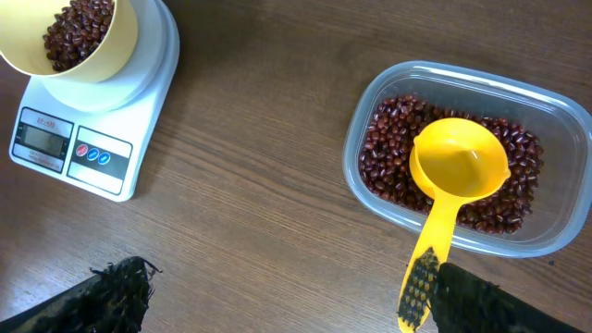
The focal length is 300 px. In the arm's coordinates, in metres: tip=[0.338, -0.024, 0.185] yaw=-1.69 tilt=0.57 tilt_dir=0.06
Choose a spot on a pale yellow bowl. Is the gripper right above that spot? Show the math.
Pale yellow bowl: pixel (28, 18)
Where the gripper would land: (317, 230)
Error right in the image ≈ -0.271 m
Error up in the image ≈ 0.199 m
Image right, in the arm's axes = (cos(yaw), sin(yaw)) = (cos(-1.69), sin(-1.69)) = (-0.119, -0.993)
Image up, in the arm's axes = (-sin(yaw), cos(yaw)) = (0.993, -0.119)
Move = error right * image right + error up * image up = -0.271 * (-0.119, -0.993) + 0.199 * (0.993, -0.119) = (0.230, 0.245) m
Target = tip + move = (0.338, -0.024) + (0.230, 0.245) = (0.568, 0.221) m
Length of the move = sqrt(0.230^2 + 0.245^2) = 0.336 m
Lined up (within 0.02 m)? 0.336 >= 0.02, so no
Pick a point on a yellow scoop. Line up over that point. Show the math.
Yellow scoop: pixel (459, 158)
Where the gripper would land: (317, 230)
Error right in the image ≈ 0.115 m
Error up in the image ≈ 0.060 m
Image right, in the arm's axes = (cos(yaw), sin(yaw)) = (cos(-1.69), sin(-1.69)) = (-0.119, -0.993)
Image up, in the arm's axes = (-sin(yaw), cos(yaw)) = (0.993, -0.119)
Move = error right * image right + error up * image up = 0.115 * (-0.119, -0.993) + 0.060 * (0.993, -0.119) = (0.046, -0.121) m
Target = tip + move = (0.338, -0.024) + (0.046, -0.121) = (0.384, -0.145) m
Length of the move = sqrt(0.046^2 + (-0.121)^2) = 0.129 m
Lined up before the move (within 0.02 m)? 0.129 >= 0.02, so no
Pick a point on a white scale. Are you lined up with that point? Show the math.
White scale: pixel (85, 123)
Where the gripper would land: (317, 230)
Error right in the image ≈ -0.238 m
Error up in the image ≈ 0.106 m
Image right, in the arm's axes = (cos(yaw), sin(yaw)) = (cos(-1.69), sin(-1.69)) = (-0.119, -0.993)
Image up, in the arm's axes = (-sin(yaw), cos(yaw)) = (0.993, -0.119)
Move = error right * image right + error up * image up = -0.238 * (-0.119, -0.993) + 0.106 * (0.993, -0.119) = (0.134, 0.224) m
Target = tip + move = (0.338, -0.024) + (0.134, 0.224) = (0.472, 0.200) m
Length of the move = sqrt(0.134^2 + 0.224^2) = 0.261 m
Lined up (within 0.02 m)? 0.261 >= 0.02, so no
